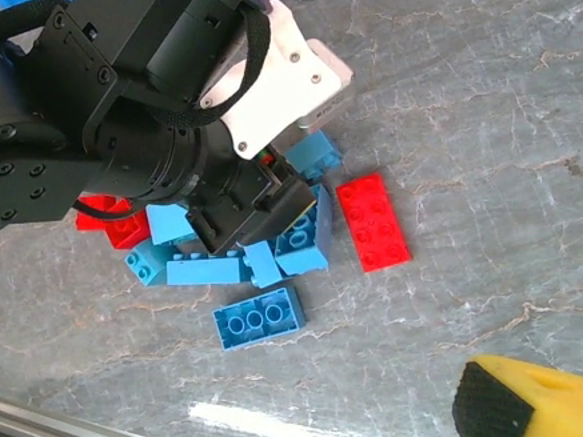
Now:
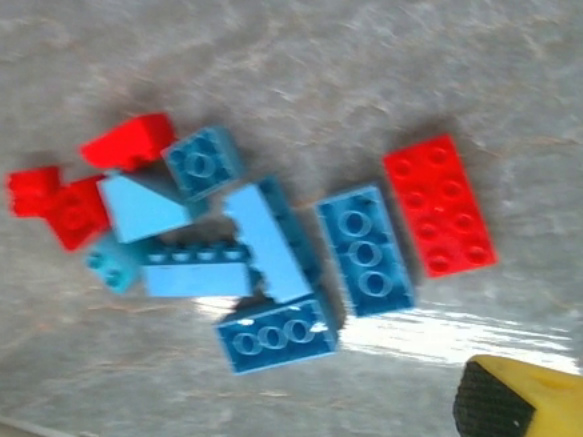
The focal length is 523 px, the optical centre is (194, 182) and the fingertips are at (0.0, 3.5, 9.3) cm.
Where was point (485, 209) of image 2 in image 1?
[407, 229]
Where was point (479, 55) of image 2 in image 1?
[400, 127]
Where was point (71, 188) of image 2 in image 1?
[125, 204]
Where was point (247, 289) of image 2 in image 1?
[240, 279]
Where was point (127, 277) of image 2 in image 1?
[153, 272]
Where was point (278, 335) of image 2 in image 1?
[259, 317]
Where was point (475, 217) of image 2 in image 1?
[394, 228]
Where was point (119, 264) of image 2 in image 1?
[149, 263]
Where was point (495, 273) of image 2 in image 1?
[414, 276]
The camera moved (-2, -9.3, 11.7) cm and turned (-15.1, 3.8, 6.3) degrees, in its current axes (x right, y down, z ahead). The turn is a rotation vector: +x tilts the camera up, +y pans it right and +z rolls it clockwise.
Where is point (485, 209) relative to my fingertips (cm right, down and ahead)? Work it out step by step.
Match in image 1: (407, 229)
Lens distortion: small
With the camera's turn undone = (407, 229) rotated by (15.1, -3.8, -6.3) degrees = (367, 69)
Disparity in y = 69 − 209 = -140 px
Pixels from centre = 69 − 182 = -113 px
Depth = (focal length × move down − pixels from centre × move ahead) ÷ disparity = (523 × (-9.3) − (-113) × 11.7) ÷ (-140) = (-4863.9 − (-1322.1)) ÷ (-140) = -3541.8 ÷ (-140) = 25.3 cm
Right of the camera ≈ 14.2 cm
Down from the camera ≈ 1.4 cm
Offset = (right, down, depth) − fingertips = (14.2, 1.4, 25.3) − (0.0, 3.5, 9.3) = (14.2, -2.1, 16.0) cm
Between the fingers? no
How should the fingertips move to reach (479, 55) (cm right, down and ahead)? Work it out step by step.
Match in image 1: (400, 127)
Lens distortion: small
With the camera's turn undone = (400, 127) rotated by (15.1, -3.8, -6.3) degrees = (358, -39)
Disparity in x = 358 − 479 = -121 px
Pixels from centre = 358 − 194 = 164 px
Depth = (focal length × move right − pixels from centre × move ahead) ÷ disparity = (523 × (-2) − 164 × 11.7) ÷ (-121) = (-1046 − 1918.8) ÷ (-121) = -2964.8 ÷ (-121) = 24.5 cm
Right of the camera ≈ 13.5 cm
Down from the camera ≈ -6.0 cm
Offset = (right, down, depth) − fingertips = (13.5, -6.0, 24.5) − (0.0, 3.5, 9.3) = (13.5, -9.5, 15.2) cm
Between the fingers? no
